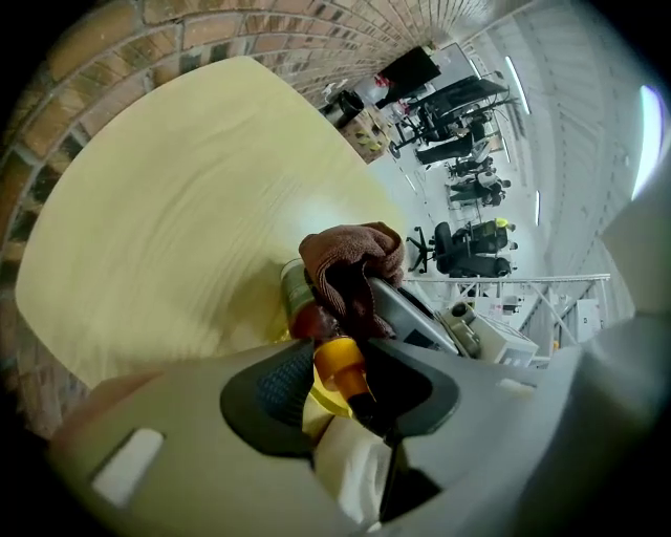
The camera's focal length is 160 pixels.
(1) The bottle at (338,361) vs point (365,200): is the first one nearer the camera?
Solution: yes
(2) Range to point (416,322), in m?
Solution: Close to 0.102 m.
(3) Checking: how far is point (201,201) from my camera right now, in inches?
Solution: Maybe 5.9 in.
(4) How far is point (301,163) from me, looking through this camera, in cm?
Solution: Roughly 23.4 cm from the viewpoint.
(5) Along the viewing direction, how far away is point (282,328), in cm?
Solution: The camera is 20.4 cm from point (282,328).
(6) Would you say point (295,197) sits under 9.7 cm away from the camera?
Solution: no
